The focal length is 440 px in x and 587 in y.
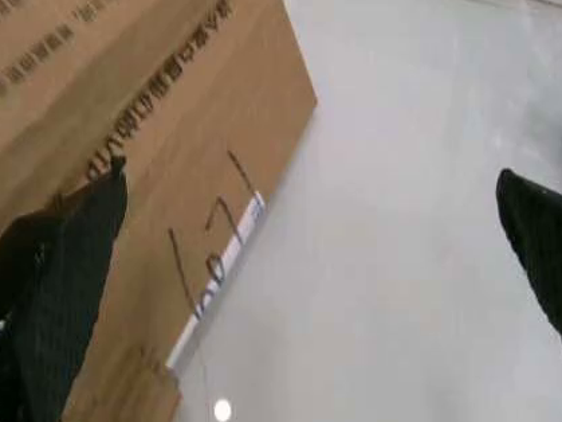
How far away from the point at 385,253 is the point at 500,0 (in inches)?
9.04

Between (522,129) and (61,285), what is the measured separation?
0.272 m

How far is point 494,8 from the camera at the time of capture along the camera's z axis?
13.05 inches

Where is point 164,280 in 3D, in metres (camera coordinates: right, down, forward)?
(-0.039, 0.017, 0.146)

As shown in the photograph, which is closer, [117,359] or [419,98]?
[117,359]

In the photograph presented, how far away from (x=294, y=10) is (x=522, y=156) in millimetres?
153

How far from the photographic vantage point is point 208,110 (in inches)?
6.51

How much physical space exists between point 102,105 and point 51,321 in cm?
6.4

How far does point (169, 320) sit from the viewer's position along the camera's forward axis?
147mm

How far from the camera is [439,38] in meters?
0.296

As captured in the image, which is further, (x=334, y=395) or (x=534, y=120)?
(x=534, y=120)

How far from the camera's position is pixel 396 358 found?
7.22 inches

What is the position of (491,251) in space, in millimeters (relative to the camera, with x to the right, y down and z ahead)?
(105, 15, 220)

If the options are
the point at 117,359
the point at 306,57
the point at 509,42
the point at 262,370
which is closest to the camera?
the point at 117,359

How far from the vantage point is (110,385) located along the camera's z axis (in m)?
0.129

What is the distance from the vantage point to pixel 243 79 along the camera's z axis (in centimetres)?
18.1

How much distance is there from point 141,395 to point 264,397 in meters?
0.048

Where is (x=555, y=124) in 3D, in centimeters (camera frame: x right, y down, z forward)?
(17.6, -4.2, 28.0)

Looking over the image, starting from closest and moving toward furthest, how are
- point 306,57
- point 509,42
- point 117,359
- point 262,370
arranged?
1. point 117,359
2. point 262,370
3. point 306,57
4. point 509,42

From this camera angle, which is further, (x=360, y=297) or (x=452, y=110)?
(x=452, y=110)

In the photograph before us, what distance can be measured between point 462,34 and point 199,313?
24.7 centimetres

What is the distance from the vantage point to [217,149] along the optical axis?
16.8 cm

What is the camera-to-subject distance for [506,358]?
0.641 ft
